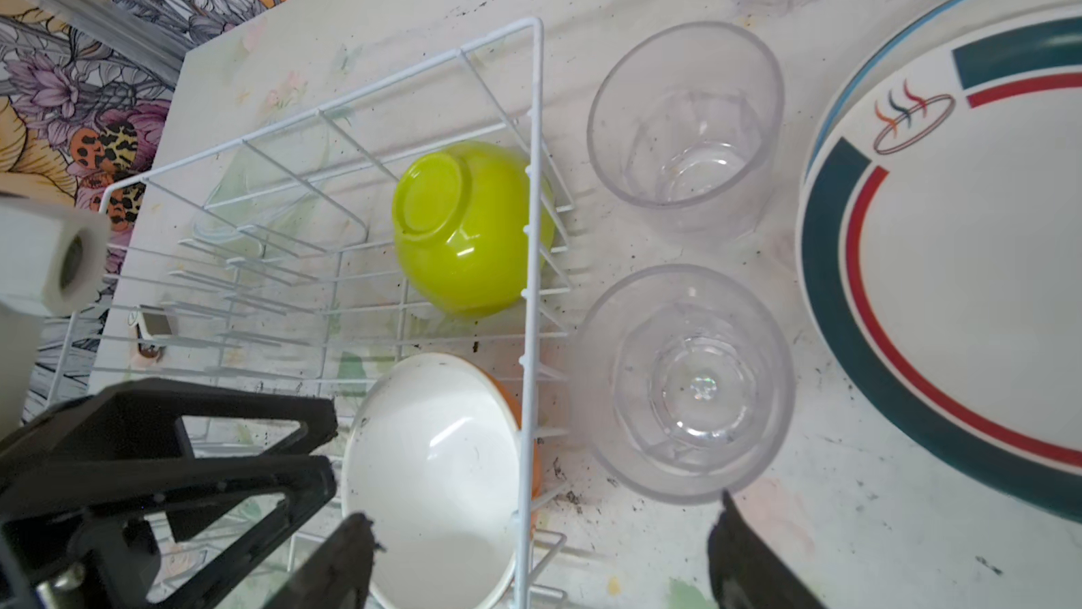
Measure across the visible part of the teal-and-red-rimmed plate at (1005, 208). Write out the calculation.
Real size: about 17.4 cm
Opposite edges: (1002, 22), (1002, 490)
Size in the image = 490 - 22 = 468 px
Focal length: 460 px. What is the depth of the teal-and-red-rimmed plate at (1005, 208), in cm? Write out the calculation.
Depth = focal length * real size / size in the image = 460 * 17.4 / 468 = 17.1 cm
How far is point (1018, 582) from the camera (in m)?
0.18
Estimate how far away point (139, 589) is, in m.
0.14
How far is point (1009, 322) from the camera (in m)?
0.18
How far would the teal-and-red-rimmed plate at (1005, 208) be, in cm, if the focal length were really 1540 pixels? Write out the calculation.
Depth = focal length * real size / size in the image = 1540 * 17.4 / 468 = 57.3 cm
